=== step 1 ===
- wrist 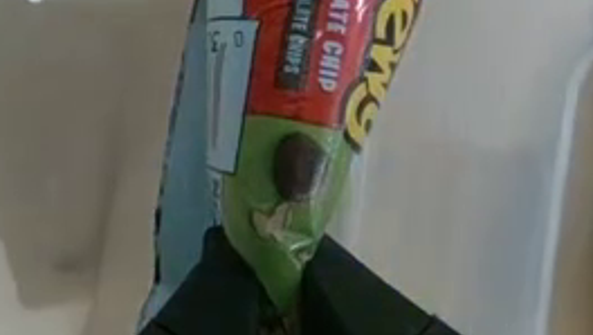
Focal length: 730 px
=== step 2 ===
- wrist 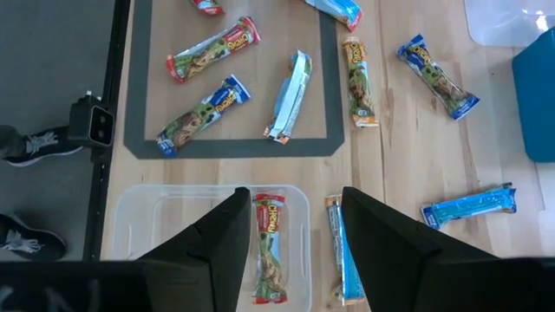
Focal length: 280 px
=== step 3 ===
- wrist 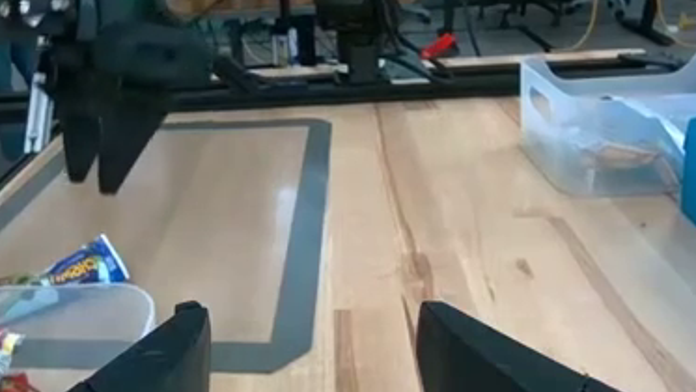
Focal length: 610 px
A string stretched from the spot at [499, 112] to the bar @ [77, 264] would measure 48.7 centimetres.
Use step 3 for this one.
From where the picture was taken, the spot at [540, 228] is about 47.0 centimetres away.
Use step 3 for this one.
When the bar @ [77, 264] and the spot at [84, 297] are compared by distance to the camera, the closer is the spot at [84, 297].
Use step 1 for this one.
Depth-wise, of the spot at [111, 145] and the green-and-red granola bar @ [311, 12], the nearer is the green-and-red granola bar @ [311, 12].
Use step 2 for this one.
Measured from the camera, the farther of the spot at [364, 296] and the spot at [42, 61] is the spot at [42, 61].
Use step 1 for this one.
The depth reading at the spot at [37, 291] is 12.9 centimetres.
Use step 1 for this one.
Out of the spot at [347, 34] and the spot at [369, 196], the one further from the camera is the spot at [369, 196].
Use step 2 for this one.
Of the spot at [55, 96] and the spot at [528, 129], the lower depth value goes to the spot at [528, 129].
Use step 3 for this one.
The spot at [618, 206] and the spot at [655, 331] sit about 15.7 centimetres from each other.
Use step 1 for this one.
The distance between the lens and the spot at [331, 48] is 8.6 centimetres.
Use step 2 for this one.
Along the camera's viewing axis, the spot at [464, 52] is 42.6 centimetres out.
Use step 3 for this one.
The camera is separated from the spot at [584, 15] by 549.6 centimetres.
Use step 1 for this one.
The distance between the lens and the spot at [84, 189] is 12.9 centimetres.
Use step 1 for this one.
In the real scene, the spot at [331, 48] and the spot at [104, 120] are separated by 5.7 centimetres, point to point.
